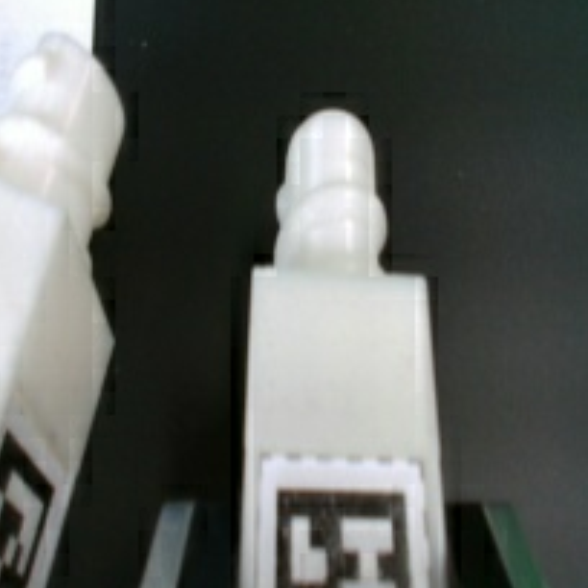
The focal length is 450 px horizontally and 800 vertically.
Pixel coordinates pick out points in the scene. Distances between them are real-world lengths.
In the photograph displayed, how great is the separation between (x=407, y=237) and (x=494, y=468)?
0.039 m

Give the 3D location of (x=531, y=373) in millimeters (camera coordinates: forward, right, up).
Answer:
(115, 61, -11)

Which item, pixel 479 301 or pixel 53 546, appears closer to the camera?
pixel 53 546

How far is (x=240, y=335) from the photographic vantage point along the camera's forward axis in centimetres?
11.3

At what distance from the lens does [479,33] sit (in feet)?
0.478

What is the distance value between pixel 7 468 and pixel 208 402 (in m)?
0.042

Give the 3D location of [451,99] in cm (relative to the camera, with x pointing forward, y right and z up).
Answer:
(13.7, 4.8, 3.3)

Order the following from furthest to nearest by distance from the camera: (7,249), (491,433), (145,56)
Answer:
(145,56), (491,433), (7,249)

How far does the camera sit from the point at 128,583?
9.7cm

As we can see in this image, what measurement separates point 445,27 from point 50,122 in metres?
0.114

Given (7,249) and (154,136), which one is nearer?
(7,249)

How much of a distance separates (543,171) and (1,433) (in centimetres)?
13.7

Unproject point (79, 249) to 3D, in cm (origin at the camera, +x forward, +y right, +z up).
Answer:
(9.0, -4.2, 0.5)

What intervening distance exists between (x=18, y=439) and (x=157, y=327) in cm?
3.7

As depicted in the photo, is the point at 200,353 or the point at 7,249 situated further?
the point at 200,353

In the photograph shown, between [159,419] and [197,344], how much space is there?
0.043 feet

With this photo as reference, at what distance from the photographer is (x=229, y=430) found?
107 mm

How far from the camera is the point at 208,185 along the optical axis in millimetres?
123

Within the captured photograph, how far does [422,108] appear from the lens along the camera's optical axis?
0.136 m

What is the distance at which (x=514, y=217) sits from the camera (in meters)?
0.127

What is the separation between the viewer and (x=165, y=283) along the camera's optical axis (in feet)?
0.377

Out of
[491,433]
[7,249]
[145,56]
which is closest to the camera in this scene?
[7,249]

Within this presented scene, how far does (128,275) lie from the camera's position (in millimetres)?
115
